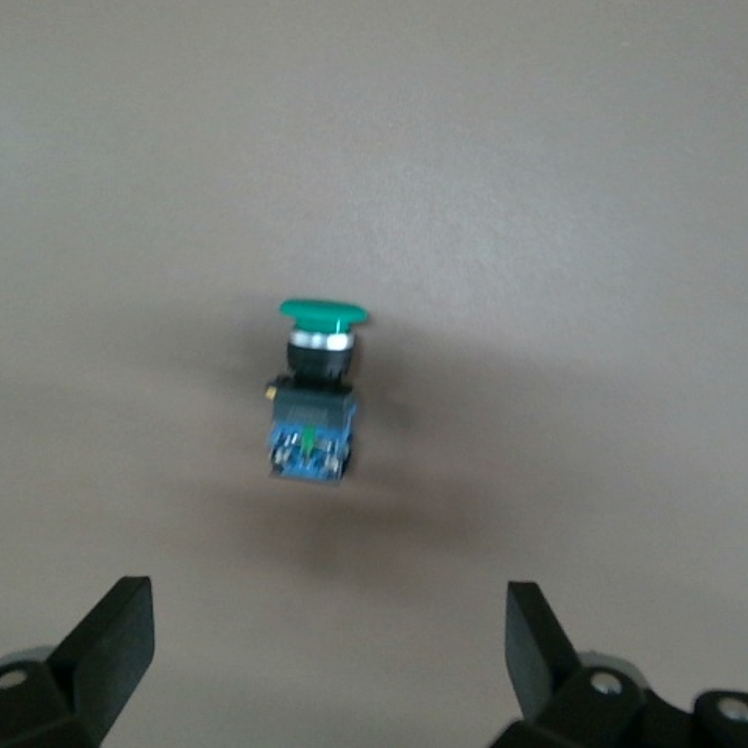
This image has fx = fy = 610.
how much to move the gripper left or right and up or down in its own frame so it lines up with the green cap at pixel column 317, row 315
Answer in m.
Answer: left 0.013 m / up 0.074 m
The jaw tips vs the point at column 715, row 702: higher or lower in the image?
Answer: higher
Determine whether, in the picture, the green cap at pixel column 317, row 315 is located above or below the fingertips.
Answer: above
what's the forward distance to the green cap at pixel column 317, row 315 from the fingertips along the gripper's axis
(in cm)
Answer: 10.3 cm
